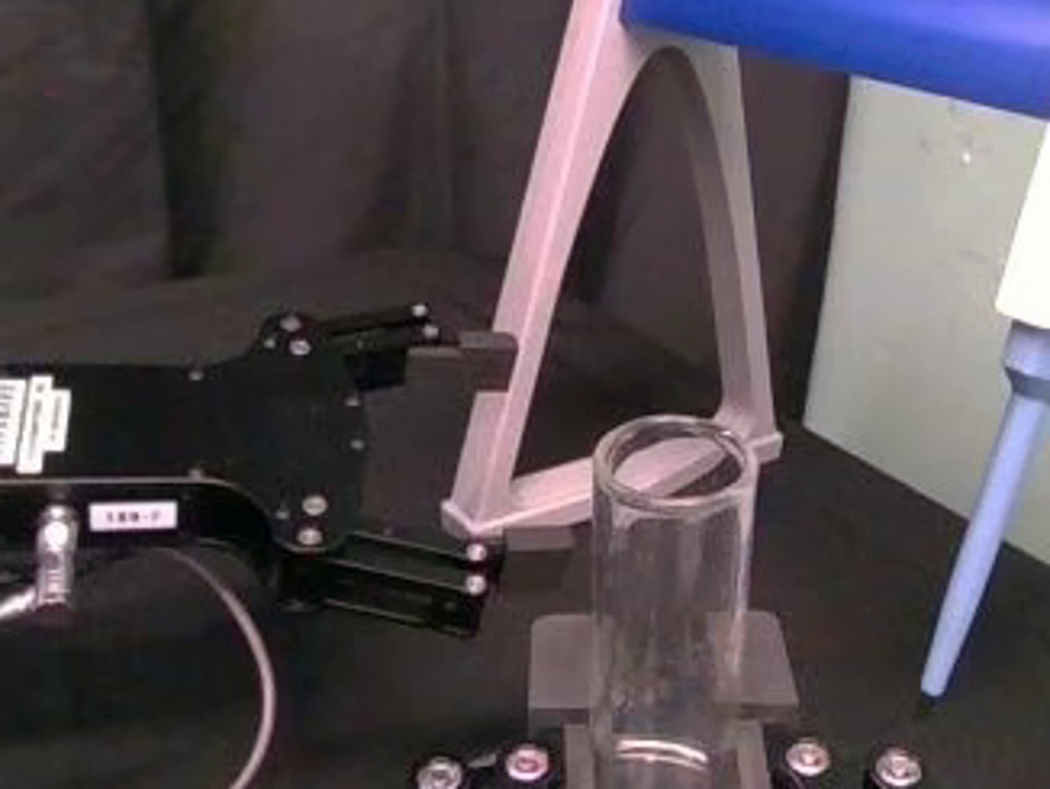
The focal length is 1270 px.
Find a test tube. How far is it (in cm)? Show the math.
Position in the image: (671, 475)
Edge pixels: (598, 662), (739, 664)
Apparent size = sqrt((739 - 598)^2 + (664 - 662)^2) = 141 px
True size ≈ 1.6 cm
Depth = focal length * true size / apparent size = 1270 * 1.6 / 141 = 14.4 cm
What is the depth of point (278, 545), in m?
0.319
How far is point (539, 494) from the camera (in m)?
0.529
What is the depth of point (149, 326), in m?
0.724
